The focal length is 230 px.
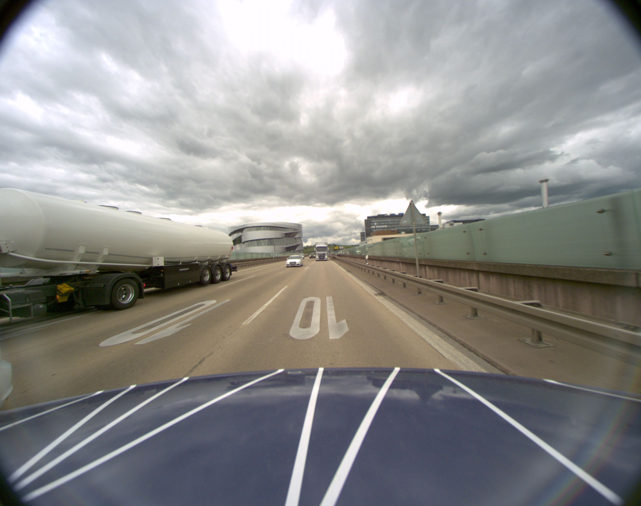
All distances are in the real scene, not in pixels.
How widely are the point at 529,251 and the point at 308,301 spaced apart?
6001 millimetres

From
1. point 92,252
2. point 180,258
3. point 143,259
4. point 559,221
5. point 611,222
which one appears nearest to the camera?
point 611,222

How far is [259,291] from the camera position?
34.0 feet

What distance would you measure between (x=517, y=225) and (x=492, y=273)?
119 centimetres

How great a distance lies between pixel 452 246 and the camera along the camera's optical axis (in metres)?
6.73

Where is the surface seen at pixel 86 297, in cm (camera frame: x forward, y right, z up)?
(650, -678, -121)

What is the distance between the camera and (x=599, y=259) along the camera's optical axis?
3205mm

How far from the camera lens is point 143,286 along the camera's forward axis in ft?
25.6

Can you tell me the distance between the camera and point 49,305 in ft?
17.2

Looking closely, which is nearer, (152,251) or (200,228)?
(152,251)

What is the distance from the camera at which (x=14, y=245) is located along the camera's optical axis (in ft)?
17.3

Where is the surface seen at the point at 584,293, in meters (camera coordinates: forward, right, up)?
(3.38, 3.94, -0.58)

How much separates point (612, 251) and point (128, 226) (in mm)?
11555

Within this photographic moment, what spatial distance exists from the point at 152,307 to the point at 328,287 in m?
6.85

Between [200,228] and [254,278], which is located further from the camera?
[254,278]

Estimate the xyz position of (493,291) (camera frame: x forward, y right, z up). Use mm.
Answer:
(5168, 3946, -830)

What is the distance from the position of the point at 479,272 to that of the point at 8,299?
10529 millimetres

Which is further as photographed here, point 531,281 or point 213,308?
point 213,308

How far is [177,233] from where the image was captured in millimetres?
9995

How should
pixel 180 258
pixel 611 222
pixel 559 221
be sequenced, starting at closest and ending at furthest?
pixel 611 222, pixel 559 221, pixel 180 258

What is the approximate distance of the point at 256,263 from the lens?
1466 inches

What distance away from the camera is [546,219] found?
12.7ft

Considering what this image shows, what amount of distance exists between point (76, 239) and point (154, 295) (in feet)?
17.2
